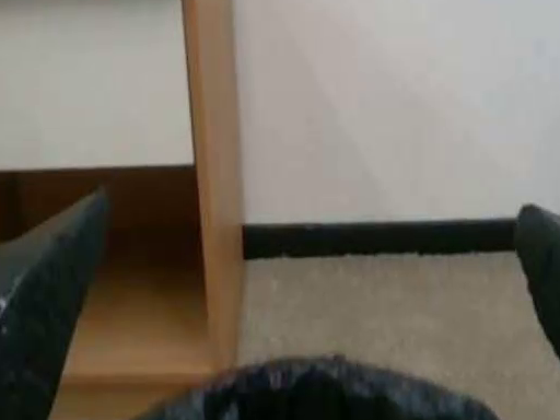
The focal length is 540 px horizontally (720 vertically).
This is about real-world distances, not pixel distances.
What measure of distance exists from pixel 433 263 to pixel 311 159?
0.848 feet

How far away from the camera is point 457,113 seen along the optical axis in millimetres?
880

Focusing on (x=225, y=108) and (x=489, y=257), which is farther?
(x=489, y=257)

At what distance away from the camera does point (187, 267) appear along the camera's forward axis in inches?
32.50

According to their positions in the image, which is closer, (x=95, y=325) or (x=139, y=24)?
(x=139, y=24)

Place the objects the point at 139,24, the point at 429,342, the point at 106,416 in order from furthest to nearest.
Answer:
the point at 429,342 > the point at 106,416 > the point at 139,24

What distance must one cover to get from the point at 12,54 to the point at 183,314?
34.5 centimetres

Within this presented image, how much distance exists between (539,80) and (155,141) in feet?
2.09

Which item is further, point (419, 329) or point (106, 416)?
point (419, 329)

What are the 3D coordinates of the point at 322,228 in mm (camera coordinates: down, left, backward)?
(24, -74, -946)

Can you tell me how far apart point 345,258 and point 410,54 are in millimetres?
289

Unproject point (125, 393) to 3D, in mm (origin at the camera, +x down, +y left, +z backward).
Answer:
(178, 201, -681)

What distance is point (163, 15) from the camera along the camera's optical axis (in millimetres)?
505

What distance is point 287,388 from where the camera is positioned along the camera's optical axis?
0.34 m

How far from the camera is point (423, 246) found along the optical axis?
37.55 inches

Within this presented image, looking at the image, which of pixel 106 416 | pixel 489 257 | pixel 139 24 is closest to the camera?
pixel 139 24

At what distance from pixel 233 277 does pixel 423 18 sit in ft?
1.38

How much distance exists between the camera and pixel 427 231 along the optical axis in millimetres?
944

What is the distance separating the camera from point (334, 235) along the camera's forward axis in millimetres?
950

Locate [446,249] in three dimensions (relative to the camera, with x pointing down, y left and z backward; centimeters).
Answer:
(5.3, -29.8, -95.7)

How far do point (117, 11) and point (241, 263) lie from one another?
44.1cm

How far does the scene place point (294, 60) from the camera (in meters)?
0.86

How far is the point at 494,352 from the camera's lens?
30.53 inches
